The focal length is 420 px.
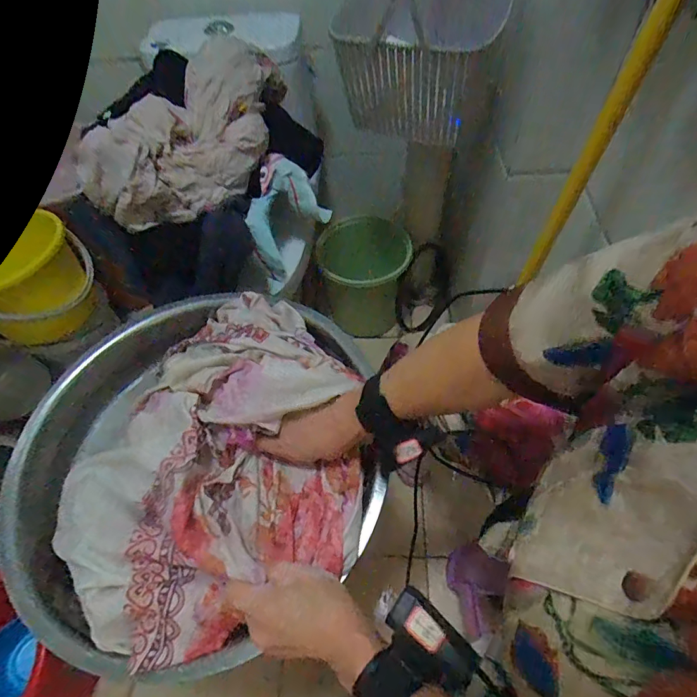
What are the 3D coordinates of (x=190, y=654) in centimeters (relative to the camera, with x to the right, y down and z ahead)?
(-14.6, 28.2, 38.7)

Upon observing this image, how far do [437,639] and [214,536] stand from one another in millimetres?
212

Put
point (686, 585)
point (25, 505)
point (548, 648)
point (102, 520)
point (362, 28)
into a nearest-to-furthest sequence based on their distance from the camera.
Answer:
point (686, 585) < point (548, 648) < point (102, 520) < point (25, 505) < point (362, 28)

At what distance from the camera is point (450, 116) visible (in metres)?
0.752

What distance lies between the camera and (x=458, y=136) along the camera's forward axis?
793mm

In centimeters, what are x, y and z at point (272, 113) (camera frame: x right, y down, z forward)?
(-17.4, -53.7, 96.1)

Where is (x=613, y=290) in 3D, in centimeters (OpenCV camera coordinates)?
(16.0, -3.5, 25.3)

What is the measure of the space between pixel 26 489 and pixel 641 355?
24.71 inches

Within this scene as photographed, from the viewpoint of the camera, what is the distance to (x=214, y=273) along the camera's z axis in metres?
0.814

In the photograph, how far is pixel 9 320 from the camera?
1.049 m

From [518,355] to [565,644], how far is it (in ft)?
0.590

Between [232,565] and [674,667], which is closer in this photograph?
[674,667]

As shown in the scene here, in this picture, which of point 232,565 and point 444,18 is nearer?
point 232,565

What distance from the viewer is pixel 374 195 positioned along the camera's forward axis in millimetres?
1082

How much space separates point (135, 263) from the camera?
2.542ft

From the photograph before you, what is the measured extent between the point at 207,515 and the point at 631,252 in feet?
1.376

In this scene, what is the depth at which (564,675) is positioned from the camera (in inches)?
9.06

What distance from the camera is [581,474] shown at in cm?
28.2

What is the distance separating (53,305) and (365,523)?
1.038m

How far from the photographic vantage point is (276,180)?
836mm

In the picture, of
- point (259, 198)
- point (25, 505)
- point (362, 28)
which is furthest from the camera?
point (362, 28)

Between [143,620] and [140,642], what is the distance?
0.061ft

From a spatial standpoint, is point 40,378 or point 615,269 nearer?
point 615,269
